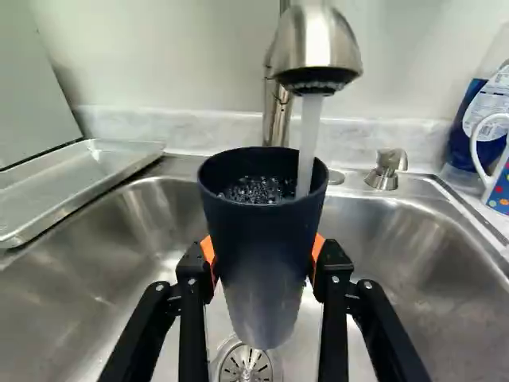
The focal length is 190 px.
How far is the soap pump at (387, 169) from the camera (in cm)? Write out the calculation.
Physical size ≈ 7.3 cm
Endpoints: (379, 189), (397, 148)
Apparent size = √((397 - 379)² + (189 - 148)²) = 45 px
Distance from the camera = focal length · physical size / apparent size = 190 · 7.3 / 45 = 30.8 cm
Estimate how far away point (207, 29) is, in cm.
35.4
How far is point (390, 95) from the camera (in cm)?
35.8
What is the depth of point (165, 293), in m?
0.118
